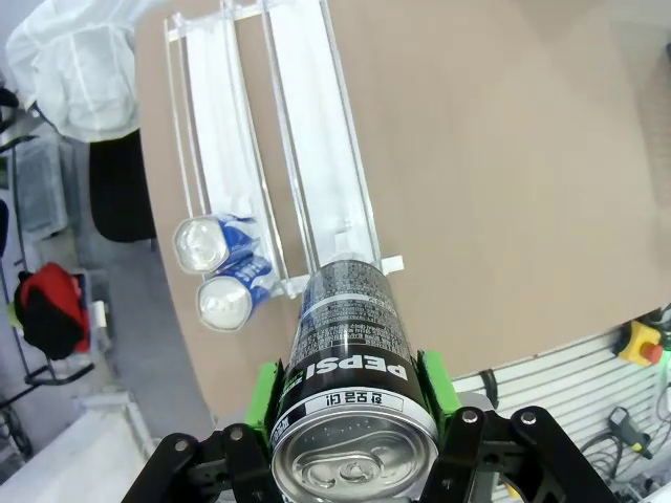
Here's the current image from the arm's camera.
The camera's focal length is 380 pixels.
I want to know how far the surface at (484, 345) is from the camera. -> roughly 47.4 cm
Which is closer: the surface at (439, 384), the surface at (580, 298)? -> the surface at (439, 384)
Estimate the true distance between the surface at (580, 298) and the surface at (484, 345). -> roughly 16.0 cm
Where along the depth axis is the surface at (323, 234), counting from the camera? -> roughly 44.4 cm
